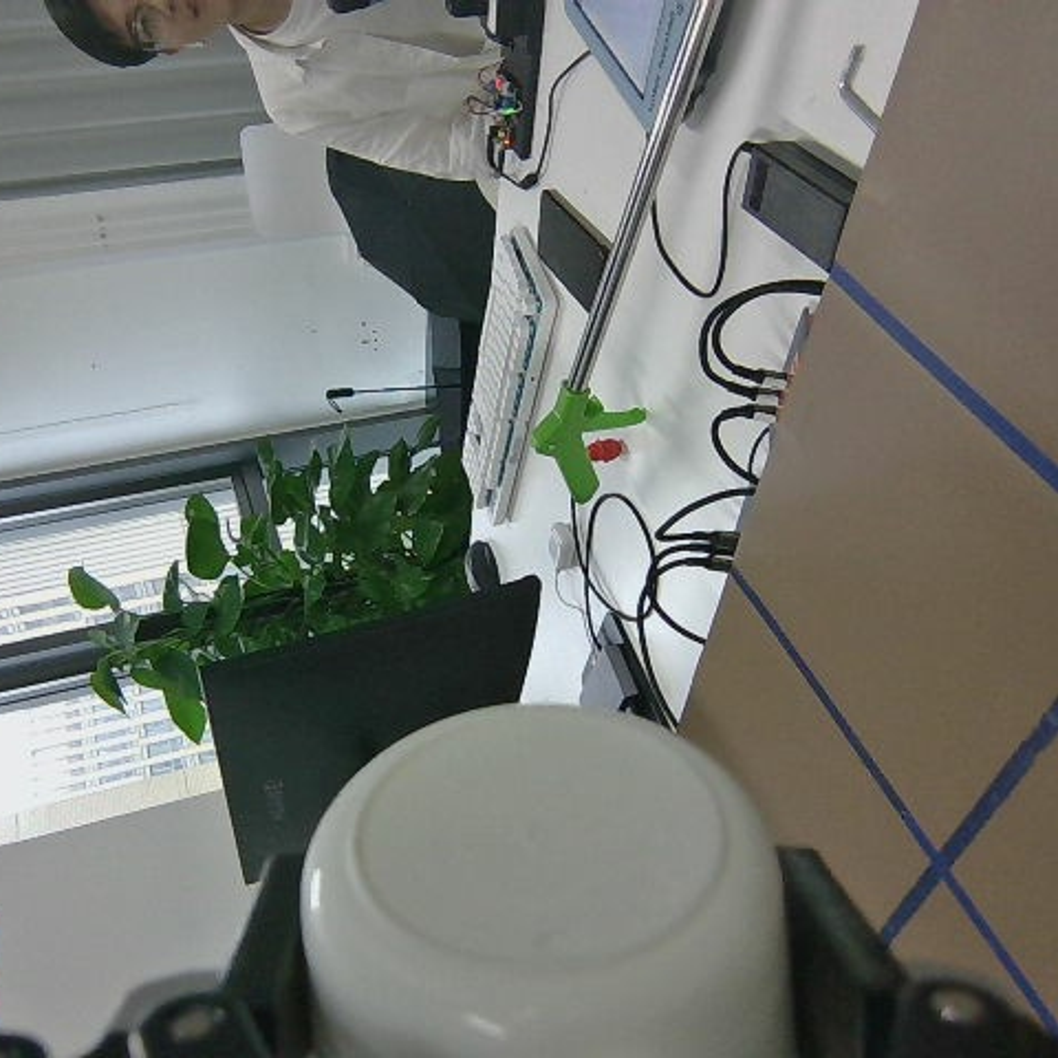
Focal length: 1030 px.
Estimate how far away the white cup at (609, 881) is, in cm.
12.1
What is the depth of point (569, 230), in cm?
103.8
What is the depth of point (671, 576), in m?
0.934
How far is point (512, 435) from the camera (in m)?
1.315
